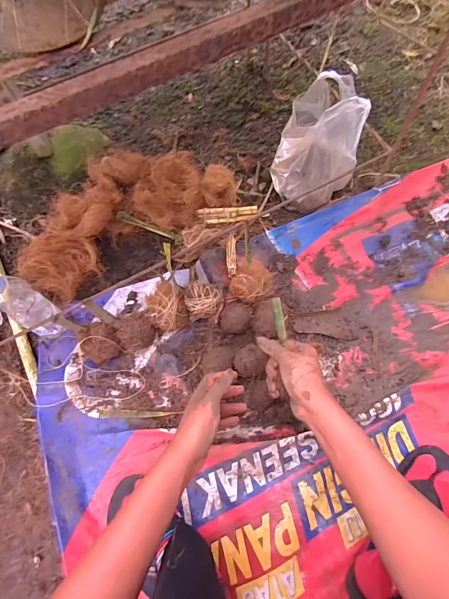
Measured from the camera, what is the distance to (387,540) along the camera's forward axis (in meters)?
0.37

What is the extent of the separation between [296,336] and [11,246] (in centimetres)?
71.2

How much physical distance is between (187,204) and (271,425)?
0.51 metres

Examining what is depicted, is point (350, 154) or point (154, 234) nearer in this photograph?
point (350, 154)

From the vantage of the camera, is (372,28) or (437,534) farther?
(372,28)

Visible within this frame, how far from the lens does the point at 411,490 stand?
0.38m

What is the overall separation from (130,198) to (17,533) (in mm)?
684

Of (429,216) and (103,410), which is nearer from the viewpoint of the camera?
(103,410)

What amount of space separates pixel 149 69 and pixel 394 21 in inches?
48.20

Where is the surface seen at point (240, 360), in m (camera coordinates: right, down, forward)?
(0.030, 0.116, 0.636)

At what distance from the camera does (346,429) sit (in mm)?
429

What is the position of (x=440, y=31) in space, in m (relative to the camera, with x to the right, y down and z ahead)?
(0.718, -0.888, 1.105)

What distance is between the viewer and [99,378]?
676mm

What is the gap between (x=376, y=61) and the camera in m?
1.04

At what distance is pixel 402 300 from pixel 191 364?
0.49 metres

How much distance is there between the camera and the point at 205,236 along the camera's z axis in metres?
0.77

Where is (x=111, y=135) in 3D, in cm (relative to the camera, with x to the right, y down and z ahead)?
(-31.3, -45.5, 94.5)

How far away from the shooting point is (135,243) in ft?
2.65

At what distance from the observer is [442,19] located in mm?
1115

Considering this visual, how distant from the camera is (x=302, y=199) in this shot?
782mm

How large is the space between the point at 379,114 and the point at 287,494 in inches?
39.70

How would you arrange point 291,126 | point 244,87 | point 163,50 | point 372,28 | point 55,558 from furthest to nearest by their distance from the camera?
point 372,28, point 244,87, point 291,126, point 55,558, point 163,50

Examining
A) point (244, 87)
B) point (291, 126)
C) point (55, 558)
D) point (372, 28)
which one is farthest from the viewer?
point (372, 28)
